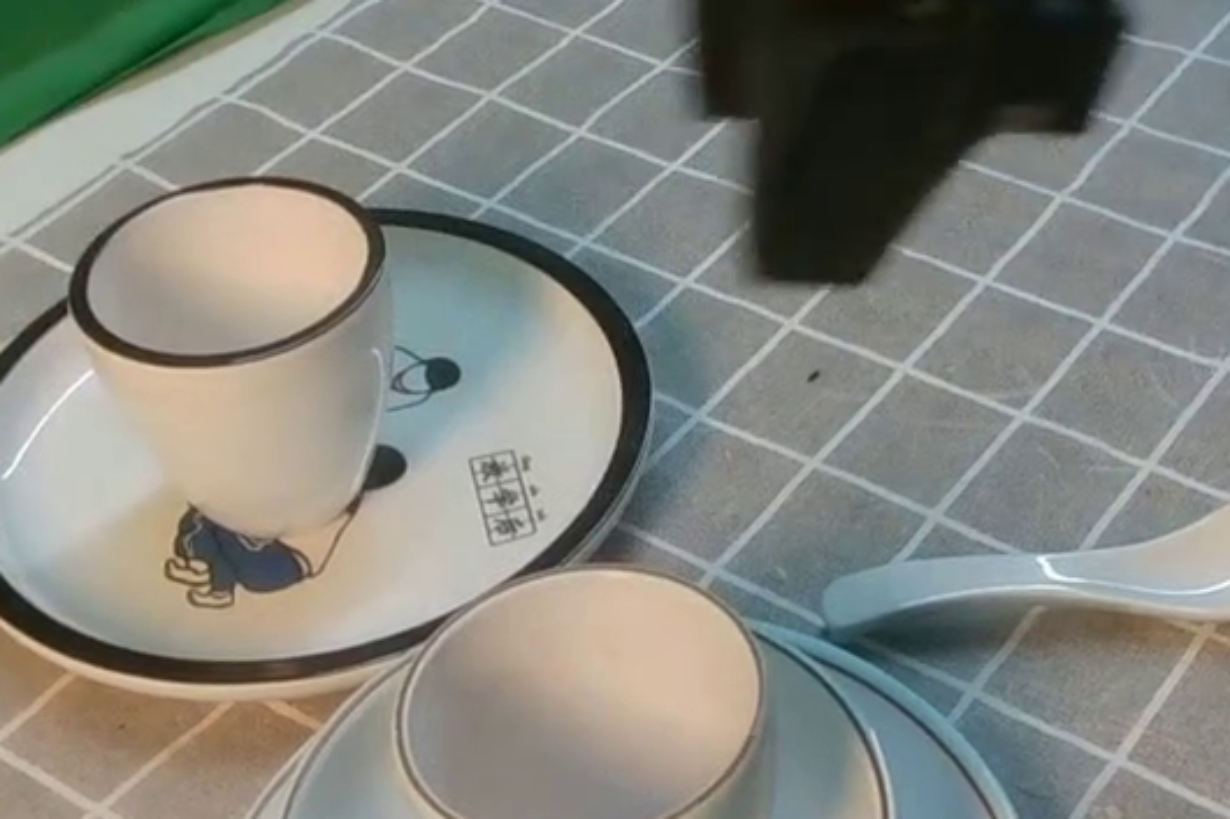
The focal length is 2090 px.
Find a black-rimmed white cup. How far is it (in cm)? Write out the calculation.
Location: (226, 300)
Opposite edges: (230, 179), (230, 532)
Size in pixels = 532 − 179 = 353 px
Real size ≈ 9.2 cm
Distance from the camera = focal length × real size ÷ size in pixels = 2090 × 9.2 ÷ 353 = 54.5 cm
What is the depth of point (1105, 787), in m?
0.496
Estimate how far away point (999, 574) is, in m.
0.534
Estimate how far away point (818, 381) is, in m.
0.610
